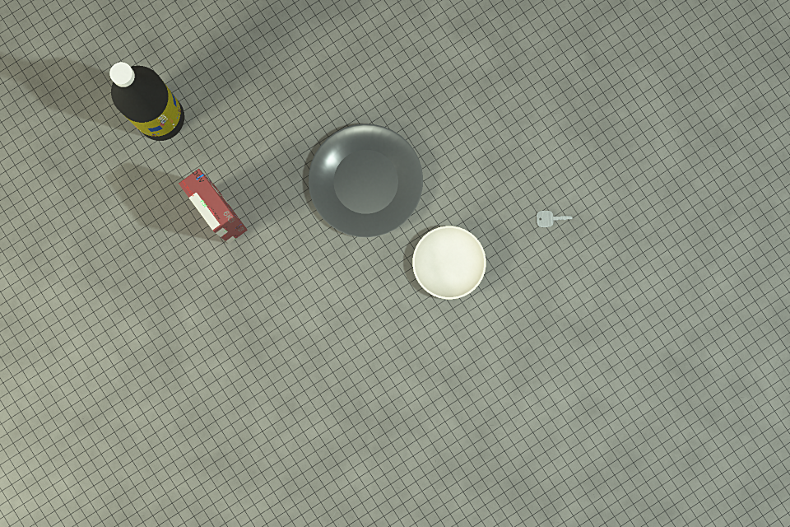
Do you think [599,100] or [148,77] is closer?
[148,77]

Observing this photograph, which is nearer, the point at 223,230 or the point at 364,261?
the point at 223,230

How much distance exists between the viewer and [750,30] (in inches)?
81.29

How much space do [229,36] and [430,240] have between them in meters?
0.46

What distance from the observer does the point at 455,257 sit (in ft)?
6.66

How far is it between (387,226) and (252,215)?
8.36 inches

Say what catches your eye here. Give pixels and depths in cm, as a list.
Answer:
- bowl [449, 262]: 202.8 cm
- plate [365, 180]: 203.9 cm

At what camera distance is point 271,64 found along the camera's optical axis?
6.751 feet

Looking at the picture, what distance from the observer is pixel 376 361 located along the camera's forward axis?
6.624 feet

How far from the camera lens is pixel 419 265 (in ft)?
6.62

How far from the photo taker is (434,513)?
200.0 cm

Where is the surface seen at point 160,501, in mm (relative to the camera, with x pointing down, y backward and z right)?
(365, -2000, -359)

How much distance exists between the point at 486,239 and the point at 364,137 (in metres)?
0.25

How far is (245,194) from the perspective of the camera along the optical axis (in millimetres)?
2040

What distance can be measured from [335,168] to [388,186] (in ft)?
0.29

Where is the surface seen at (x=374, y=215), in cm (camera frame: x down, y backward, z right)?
(-7.5, -203.2, -3.1)

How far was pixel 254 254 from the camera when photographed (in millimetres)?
2032
